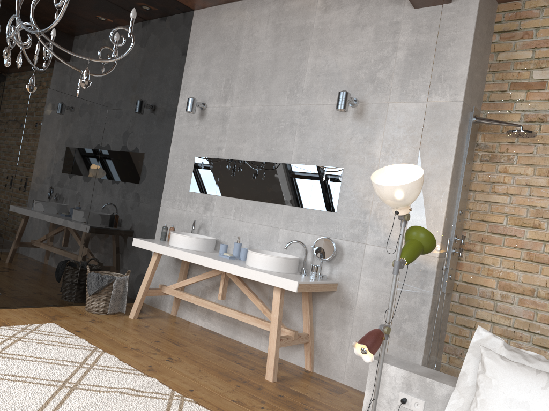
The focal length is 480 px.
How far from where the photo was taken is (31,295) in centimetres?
436

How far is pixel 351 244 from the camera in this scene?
380cm

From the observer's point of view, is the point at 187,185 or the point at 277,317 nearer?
the point at 277,317

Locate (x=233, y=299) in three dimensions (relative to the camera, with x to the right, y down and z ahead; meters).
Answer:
(-0.39, 0.90, 4.50)

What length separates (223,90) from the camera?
495cm

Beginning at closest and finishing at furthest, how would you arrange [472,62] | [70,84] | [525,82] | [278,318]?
[525,82] → [472,62] → [278,318] → [70,84]

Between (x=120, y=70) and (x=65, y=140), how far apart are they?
0.92m

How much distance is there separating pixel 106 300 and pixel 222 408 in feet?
6.98

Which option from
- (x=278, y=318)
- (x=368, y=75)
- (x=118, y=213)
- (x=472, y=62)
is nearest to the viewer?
(x=472, y=62)

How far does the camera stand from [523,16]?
103 inches

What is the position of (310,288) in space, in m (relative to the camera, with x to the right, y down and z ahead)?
(0.26, 0.61, 3.53)

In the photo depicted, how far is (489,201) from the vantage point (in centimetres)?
260

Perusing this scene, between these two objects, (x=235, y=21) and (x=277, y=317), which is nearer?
(x=277, y=317)

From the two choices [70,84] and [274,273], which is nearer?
[274,273]

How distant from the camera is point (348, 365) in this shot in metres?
3.69

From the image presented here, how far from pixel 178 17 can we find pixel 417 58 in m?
2.86

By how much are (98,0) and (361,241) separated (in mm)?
3343

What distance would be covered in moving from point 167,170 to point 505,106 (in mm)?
3705

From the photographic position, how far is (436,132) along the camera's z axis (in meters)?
2.83

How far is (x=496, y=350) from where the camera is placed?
7.36ft

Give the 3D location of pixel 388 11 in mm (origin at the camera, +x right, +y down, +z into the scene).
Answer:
(927, -1574, 3851)

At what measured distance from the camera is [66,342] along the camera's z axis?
11.6 ft

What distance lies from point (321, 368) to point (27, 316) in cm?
255
